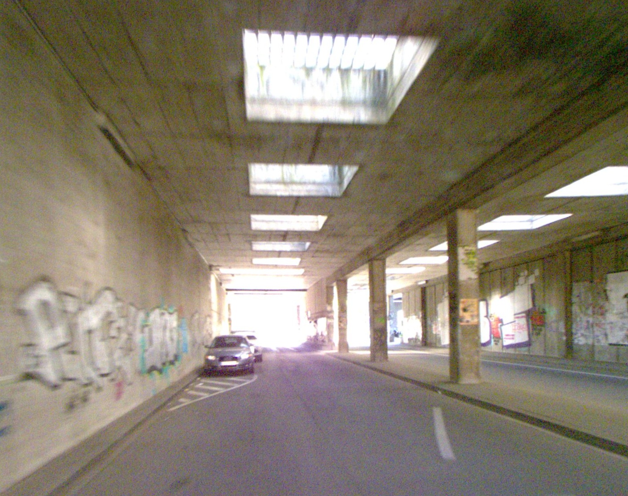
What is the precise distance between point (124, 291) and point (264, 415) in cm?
351

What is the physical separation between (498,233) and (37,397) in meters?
15.2

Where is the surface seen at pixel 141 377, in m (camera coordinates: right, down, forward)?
(-3.61, 2.65, 7.97)

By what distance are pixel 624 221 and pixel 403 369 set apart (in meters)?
8.77

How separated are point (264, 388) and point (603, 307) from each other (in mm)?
13520

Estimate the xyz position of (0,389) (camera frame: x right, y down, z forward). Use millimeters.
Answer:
(-2996, 1311, 3511)

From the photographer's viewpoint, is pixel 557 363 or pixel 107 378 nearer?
pixel 107 378

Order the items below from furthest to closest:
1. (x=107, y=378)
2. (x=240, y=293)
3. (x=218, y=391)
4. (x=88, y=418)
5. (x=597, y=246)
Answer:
(x=240, y=293)
(x=597, y=246)
(x=218, y=391)
(x=107, y=378)
(x=88, y=418)

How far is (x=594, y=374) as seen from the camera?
1370 cm

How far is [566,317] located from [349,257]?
935cm

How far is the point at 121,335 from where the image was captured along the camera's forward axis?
6.98 m

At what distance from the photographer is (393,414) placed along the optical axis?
7.41m

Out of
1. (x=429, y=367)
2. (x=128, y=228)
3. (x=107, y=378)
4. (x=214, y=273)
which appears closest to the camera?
(x=107, y=378)

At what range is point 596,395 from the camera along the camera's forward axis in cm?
942

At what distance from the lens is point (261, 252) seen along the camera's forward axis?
18.1 m

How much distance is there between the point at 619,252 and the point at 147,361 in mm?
16574

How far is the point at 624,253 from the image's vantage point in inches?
624

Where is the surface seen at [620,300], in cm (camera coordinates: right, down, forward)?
(1099, 199, 1578)

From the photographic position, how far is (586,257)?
17.6 m

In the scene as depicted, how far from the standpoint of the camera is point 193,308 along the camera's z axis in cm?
1536

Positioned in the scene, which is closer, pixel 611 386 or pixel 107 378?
pixel 107 378

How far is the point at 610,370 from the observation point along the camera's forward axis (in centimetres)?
1412

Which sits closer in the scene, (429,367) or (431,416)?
(431,416)
